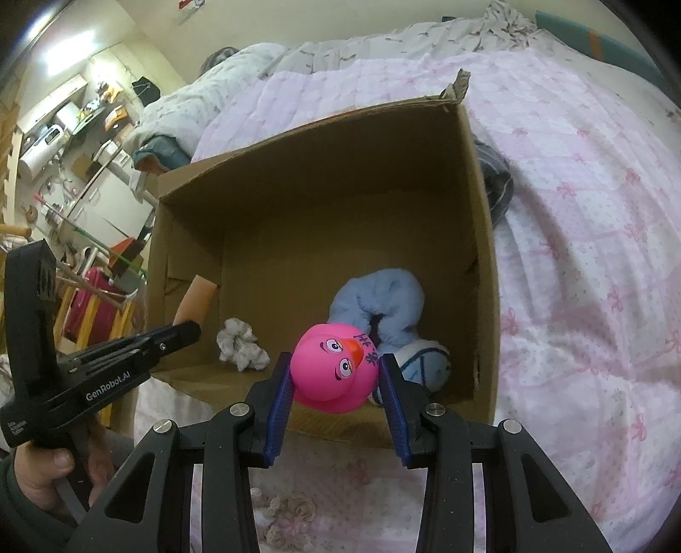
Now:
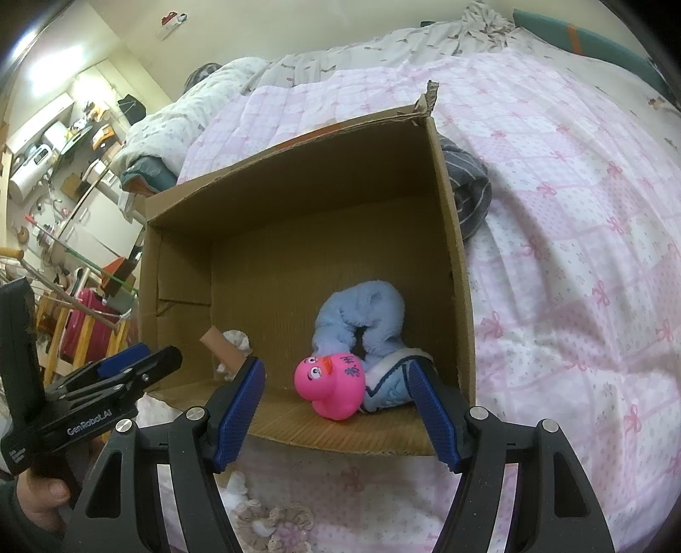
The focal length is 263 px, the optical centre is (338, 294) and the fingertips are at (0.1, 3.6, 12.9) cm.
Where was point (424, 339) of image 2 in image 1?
[441, 332]
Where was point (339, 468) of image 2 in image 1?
[345, 460]
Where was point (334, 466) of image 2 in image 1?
[340, 457]
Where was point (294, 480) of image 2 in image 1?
[298, 470]
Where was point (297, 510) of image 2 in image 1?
[299, 501]
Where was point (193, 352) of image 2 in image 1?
[206, 332]
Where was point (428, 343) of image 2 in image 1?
[444, 336]
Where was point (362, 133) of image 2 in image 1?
[390, 117]
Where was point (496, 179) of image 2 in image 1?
[517, 176]
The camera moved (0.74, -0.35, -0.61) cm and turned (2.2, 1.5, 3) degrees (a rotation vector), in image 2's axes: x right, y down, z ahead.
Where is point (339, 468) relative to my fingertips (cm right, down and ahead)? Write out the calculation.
In image 1: (345, 460)
Lens distortion: too large to triangulate
Depth ≈ 18.0 cm
Right of the camera ≈ 0.1 cm
Down from the camera ≈ 14.2 cm
Offset = (right, down, depth) - fingertips = (0.1, 14.2, 18.0) - (0.1, 3.6, 12.9) = (0.0, 10.6, 5.1) cm
Would closing now pinch that exact spot? no
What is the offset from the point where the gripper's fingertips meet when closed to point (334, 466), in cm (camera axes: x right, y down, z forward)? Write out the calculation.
In image 1: (340, 457)
Lens distortion: too large to triangulate
Depth ≈ 18.3 cm
Right of the camera ≈ -0.3 cm
Down from the camera ≈ 14.1 cm
Offset = (right, down, depth) - fingertips = (-0.3, 14.1, 18.3) - (0.1, 3.6, 12.9) = (-0.4, 10.5, 5.4) cm
Would closing now pinch that exact spot? no
